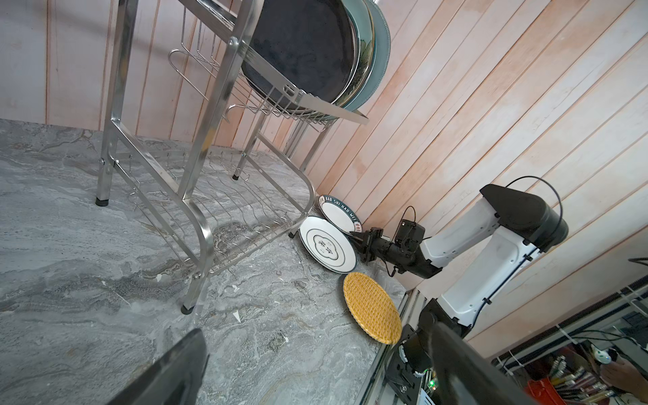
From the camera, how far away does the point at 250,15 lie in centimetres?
18.7

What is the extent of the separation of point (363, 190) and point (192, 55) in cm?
65.3

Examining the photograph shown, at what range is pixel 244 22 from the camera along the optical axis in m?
0.19

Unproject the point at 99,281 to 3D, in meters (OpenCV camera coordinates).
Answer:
(-0.291, 0.091, 0.302)

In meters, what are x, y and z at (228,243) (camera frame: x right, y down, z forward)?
(-0.184, 0.068, 0.473)

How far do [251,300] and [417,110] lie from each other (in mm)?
740

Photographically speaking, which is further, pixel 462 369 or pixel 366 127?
pixel 366 127

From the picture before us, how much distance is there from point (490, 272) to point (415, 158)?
451 mm

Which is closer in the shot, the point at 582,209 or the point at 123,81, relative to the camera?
the point at 123,81

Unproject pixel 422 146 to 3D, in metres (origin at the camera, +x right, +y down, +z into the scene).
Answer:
(0.355, -0.196, 0.766)

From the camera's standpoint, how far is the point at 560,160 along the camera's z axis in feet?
1.96

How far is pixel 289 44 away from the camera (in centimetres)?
33.3

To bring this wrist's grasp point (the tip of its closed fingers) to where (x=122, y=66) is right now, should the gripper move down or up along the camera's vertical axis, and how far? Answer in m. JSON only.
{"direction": "up", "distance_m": 0.217}

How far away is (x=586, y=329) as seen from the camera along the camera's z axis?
1.868 feet

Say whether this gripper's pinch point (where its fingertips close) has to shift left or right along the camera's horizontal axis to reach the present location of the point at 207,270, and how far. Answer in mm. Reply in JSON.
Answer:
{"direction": "left", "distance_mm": 143}

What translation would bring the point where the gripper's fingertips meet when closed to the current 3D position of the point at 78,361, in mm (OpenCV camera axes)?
(-256, 102, 148)

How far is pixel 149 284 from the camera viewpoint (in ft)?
1.10

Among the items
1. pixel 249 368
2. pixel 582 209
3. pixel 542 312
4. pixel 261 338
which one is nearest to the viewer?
pixel 249 368

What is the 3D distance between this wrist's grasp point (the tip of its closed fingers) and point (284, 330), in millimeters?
351

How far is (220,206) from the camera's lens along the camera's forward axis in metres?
0.54

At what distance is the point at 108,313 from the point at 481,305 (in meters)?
0.60

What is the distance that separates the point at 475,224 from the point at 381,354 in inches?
12.84

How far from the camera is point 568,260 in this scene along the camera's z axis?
0.60m

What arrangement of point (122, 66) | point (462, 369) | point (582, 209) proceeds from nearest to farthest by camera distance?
point (462, 369) < point (122, 66) < point (582, 209)

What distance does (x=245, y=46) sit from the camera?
0.661 ft

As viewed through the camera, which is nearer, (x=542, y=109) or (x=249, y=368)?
(x=249, y=368)

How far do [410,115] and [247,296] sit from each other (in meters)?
0.73
